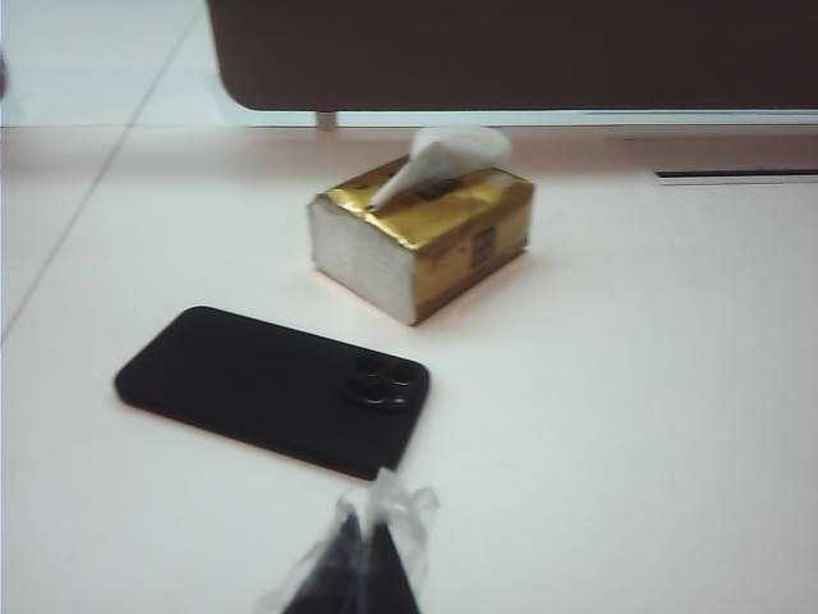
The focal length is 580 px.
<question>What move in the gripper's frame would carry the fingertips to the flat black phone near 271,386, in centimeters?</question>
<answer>left: 7.3, down: 11.1, forward: 19.1</answer>
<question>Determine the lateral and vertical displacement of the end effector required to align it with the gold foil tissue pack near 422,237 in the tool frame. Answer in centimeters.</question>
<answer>right: 0.8, down: 5.3</answer>
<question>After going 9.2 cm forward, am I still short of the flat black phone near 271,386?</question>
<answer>Yes</answer>
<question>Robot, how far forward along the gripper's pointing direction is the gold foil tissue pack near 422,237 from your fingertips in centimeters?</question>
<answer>26.5</answer>
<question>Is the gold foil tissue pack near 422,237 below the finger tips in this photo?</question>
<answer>No</answer>
